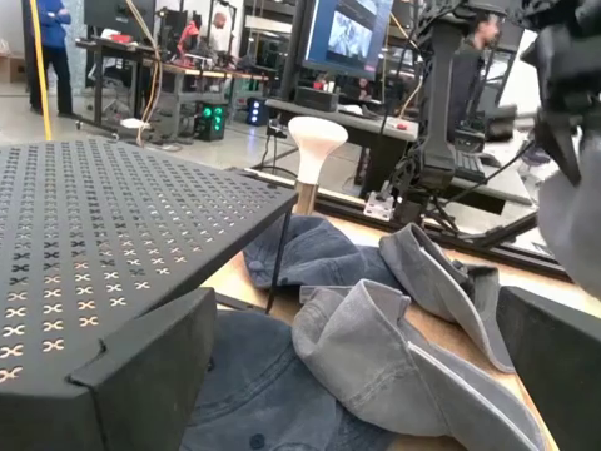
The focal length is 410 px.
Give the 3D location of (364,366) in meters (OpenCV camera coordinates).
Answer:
(0.045, 0.098, 0.280)

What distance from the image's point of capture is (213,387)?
0.274m

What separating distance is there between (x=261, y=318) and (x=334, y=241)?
192mm

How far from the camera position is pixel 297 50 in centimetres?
115.9

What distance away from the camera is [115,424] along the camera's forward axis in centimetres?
6.5

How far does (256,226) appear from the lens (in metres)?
0.292

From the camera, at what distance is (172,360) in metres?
0.082

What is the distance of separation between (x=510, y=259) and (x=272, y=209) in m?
0.583

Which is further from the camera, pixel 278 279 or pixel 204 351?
pixel 278 279

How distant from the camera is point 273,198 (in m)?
0.358

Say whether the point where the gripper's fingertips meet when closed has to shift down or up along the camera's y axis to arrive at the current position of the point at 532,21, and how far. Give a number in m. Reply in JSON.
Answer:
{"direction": "up", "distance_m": 0.275}

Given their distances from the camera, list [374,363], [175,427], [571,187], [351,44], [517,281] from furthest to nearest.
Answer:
[351,44], [517,281], [571,187], [374,363], [175,427]

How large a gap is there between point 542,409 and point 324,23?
127.5cm

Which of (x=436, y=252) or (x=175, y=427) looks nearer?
(x=175, y=427)

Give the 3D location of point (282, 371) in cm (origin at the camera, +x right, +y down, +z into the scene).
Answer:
(-1.3, 10.7, 29.6)

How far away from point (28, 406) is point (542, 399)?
0.094m

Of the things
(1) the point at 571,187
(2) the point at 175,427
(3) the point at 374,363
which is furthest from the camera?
(1) the point at 571,187

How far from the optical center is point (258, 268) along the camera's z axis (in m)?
0.504

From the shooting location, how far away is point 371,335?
0.905ft

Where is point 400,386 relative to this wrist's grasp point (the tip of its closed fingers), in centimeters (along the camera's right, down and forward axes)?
(5.4, 9.0, 16.5)

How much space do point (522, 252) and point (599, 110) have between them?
0.405 m

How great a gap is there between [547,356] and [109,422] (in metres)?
0.085

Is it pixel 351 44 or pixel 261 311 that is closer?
pixel 261 311

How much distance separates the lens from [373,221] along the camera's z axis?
2.536 ft

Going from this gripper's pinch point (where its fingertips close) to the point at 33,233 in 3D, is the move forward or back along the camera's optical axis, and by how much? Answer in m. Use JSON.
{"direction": "forward", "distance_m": 0.113}

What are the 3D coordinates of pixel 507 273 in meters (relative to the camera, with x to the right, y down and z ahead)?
(0.362, 0.084, 0.689)

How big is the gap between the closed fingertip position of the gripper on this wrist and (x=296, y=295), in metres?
0.376
